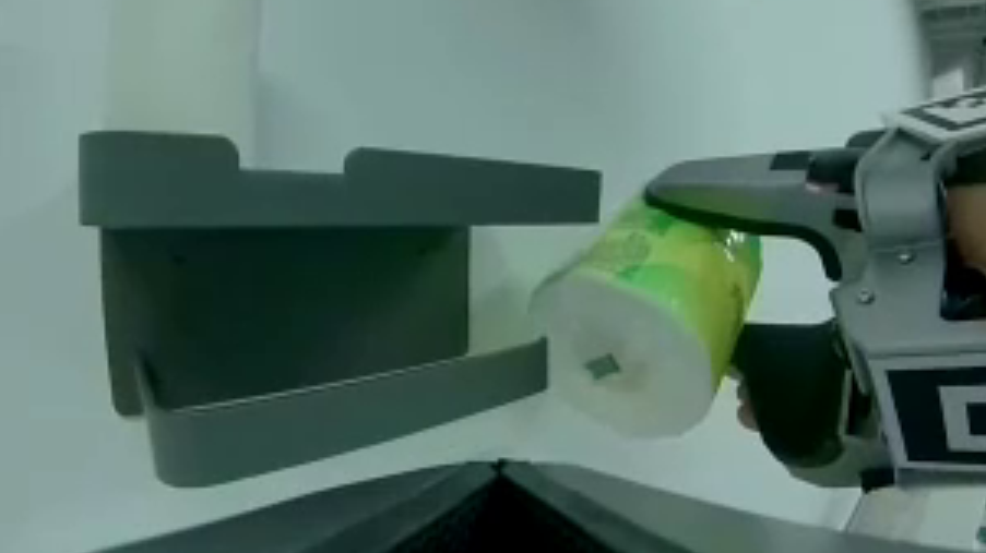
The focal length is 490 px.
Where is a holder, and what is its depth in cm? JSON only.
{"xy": [316, 296], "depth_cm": 20.3}
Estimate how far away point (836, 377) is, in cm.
17.2
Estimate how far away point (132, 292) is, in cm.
15.6
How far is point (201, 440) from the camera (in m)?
0.104
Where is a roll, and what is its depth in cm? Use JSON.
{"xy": [637, 319], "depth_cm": 19.8}
